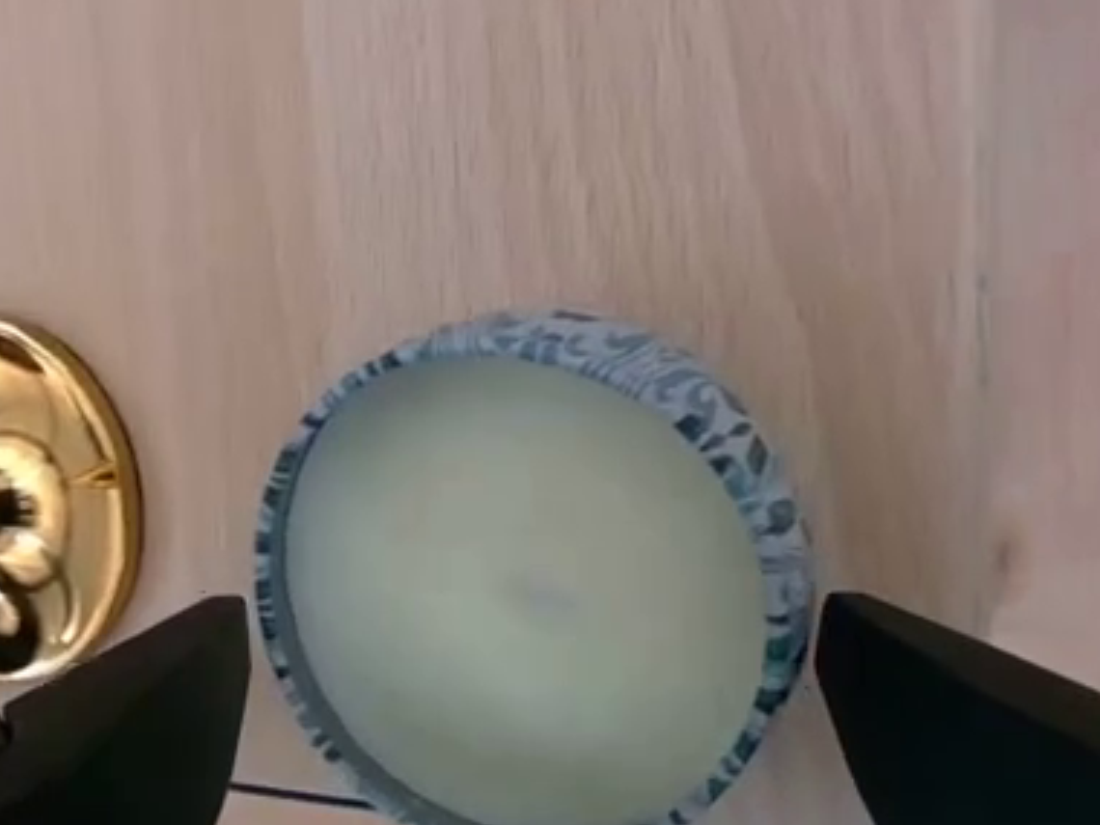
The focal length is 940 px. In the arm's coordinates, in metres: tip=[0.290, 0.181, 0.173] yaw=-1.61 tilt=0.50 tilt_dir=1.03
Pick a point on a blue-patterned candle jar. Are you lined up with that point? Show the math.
Blue-patterned candle jar: pixel (522, 583)
Where the gripper would land: (532, 628)
Gap right in the picture ~ 0.003 m
Gap up in the picture ~ 0.008 m
Picture right, in the arm's axes = (cos(yaw), sin(yaw)) = (cos(-1.61), sin(-1.61)) = (-0.039, -0.999)
Picture up, in the arm's axes = (-sin(yaw), cos(yaw)) = (0.999, -0.039)
Move = gap right * picture right + gap up * picture up = 0.003 * (-0.039, -0.999) + 0.008 * (0.999, -0.039) = (0.008, -0.003) m
New position = tip + move = (0.290, 0.181) + (0.008, -0.003) = (0.298, 0.178) m
Distance to move = sqrt(0.008**2 + (-0.003)**2) = 0.009 m
Lined up (within 0.02 m)? 0.009 < 0.02, so yes
